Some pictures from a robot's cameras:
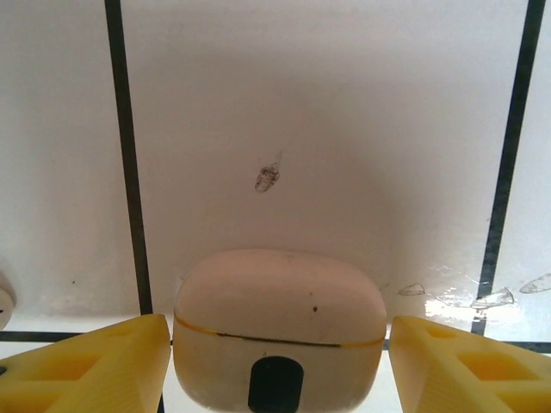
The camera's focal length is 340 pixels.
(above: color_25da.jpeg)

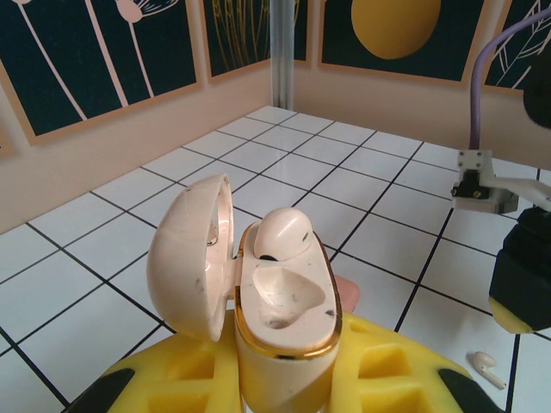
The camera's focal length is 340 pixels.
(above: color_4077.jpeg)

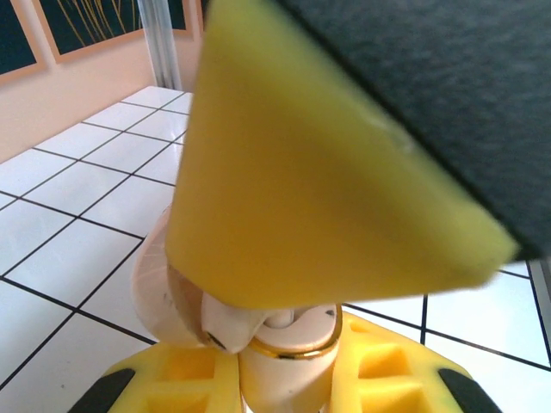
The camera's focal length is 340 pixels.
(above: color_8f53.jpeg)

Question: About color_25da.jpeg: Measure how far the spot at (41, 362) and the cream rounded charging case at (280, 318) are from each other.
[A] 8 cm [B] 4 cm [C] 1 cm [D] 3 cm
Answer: B

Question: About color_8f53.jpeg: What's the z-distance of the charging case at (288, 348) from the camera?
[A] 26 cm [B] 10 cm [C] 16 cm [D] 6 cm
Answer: D

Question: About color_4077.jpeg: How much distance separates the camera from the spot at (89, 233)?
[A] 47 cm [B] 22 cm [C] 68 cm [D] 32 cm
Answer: A

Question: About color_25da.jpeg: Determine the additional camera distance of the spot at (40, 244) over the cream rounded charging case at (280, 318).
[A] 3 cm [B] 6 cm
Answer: A

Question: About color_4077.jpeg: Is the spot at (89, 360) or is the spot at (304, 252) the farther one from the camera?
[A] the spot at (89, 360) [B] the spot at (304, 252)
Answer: A

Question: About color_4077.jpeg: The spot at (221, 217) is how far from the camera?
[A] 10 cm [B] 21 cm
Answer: A

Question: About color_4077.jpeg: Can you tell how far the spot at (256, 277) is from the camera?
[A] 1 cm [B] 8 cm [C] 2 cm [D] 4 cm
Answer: B

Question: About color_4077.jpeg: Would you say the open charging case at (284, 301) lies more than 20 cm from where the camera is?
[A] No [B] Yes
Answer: A

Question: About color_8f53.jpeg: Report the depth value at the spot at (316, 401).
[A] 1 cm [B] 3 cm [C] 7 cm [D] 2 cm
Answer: C

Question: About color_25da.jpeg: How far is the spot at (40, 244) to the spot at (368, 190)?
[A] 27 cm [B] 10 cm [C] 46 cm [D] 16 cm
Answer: B

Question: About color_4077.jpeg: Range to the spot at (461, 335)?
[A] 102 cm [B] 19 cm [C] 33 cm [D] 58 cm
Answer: C

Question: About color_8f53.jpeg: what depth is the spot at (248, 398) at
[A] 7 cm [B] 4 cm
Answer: A

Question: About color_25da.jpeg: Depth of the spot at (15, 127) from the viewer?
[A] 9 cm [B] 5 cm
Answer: A

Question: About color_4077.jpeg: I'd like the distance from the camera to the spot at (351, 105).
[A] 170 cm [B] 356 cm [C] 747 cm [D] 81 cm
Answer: D

